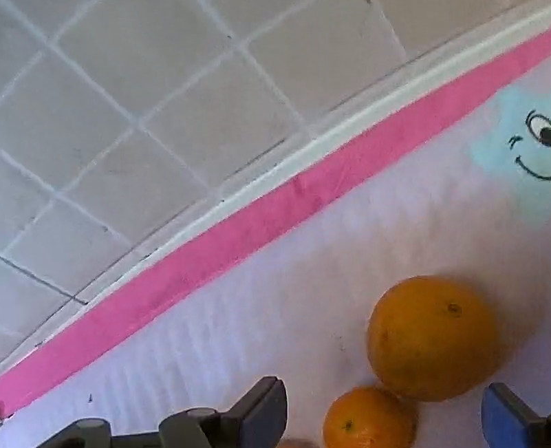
[INFO] distance from camera to the tiled wall @ 177,55: 27 cm.
[INFO] camera depth of the point at 439,217: 26 cm.
[INFO] the point at 358,397 camera distance: 22 cm.
[INFO] true distance the point at 358,397 to the tiled wall @ 177,55: 20 cm.
